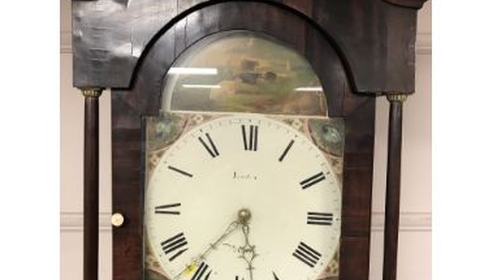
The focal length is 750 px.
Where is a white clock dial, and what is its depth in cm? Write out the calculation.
Pixel: (243, 211)
Opposite edges: (147, 201), (340, 222)
Apparent size = √((340 − 147)² + (222 − 201)²) = 194 px
Physical size ≈ 31.9 cm
Depth = focal length × physical size / apparent size = 750 × 31.9 / 194 = 123.3 cm
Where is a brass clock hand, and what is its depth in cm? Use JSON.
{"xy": [246, 245], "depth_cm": 124.0}
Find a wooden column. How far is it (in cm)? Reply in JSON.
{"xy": [392, 227], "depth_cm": 124.7}
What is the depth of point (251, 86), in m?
1.241
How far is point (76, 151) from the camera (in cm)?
161.8
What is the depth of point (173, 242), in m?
1.240
